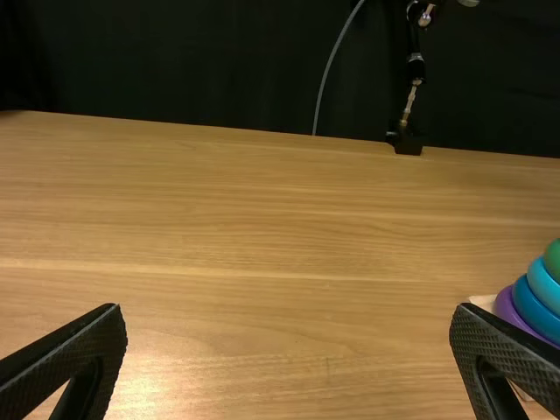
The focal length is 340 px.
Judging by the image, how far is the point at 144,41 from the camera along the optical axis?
585 mm

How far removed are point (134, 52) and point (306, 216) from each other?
1.462 feet

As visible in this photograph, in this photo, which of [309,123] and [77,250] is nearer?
[77,250]

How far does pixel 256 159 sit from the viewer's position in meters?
0.51

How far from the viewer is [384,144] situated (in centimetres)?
62.1

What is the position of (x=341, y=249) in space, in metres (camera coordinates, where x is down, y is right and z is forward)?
(0.044, 0.061, 0.359)

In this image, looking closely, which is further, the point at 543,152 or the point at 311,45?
the point at 543,152

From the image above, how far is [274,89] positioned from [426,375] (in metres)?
0.53

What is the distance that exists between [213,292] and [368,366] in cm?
13.6

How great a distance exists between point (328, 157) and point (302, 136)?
0.08 meters

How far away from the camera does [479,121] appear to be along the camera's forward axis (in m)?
0.70

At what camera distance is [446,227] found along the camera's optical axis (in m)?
0.42

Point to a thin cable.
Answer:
[329,65]

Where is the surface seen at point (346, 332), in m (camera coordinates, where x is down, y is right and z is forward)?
(0.099, 0.051, 0.273)

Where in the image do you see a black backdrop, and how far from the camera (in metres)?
(175, 61), 0.604 metres

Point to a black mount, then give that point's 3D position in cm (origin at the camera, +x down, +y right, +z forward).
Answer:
(406, 143), at (-11.1, 21.1, 58.4)

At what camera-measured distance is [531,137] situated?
72.2 cm

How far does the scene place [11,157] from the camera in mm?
439

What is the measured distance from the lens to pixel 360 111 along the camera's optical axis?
2.200 ft
